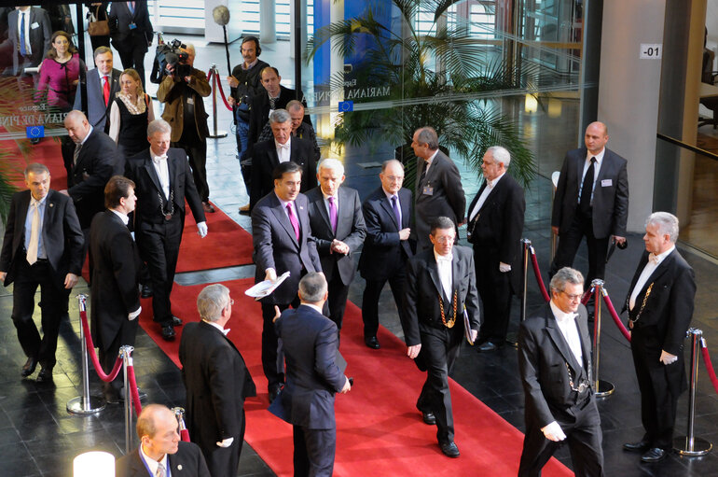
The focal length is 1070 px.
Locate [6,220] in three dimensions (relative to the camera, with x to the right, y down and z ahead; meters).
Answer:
(-3.25, -0.16, 9.80)

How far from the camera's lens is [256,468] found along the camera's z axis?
707cm

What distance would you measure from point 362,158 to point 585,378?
5.63 metres

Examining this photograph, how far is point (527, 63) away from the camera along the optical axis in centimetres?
1160

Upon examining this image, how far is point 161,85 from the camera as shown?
11.6 metres

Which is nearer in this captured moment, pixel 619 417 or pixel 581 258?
pixel 619 417

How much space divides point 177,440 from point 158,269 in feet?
12.6

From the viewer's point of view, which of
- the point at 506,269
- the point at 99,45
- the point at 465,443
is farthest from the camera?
the point at 99,45

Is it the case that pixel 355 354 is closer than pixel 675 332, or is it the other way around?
pixel 675 332

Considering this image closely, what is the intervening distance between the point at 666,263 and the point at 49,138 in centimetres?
599

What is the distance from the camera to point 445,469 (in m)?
7.10

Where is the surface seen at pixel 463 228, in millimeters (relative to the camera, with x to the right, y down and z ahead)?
(1172, -115, 11914)

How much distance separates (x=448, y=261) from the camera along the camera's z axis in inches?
282

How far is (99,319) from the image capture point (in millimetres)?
7844

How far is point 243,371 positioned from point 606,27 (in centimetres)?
717

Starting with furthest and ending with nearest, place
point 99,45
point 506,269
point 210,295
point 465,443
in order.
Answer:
point 99,45
point 506,269
point 465,443
point 210,295

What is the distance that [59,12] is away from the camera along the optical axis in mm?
10180

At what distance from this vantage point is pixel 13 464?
7.10 meters

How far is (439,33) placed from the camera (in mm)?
11273

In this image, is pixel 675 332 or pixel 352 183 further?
pixel 352 183

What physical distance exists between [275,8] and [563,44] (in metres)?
3.19

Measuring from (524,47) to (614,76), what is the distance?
108 centimetres

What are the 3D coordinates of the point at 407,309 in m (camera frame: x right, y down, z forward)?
(0.32, 0.47, 7.13)
